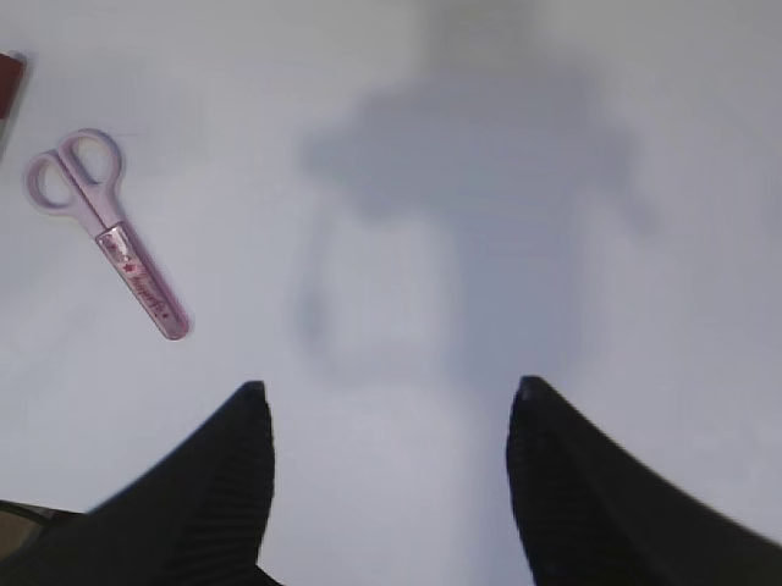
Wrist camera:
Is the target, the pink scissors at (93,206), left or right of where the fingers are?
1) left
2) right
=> 1) left
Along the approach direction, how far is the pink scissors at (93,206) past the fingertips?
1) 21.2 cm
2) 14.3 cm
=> 1) 21.2 cm
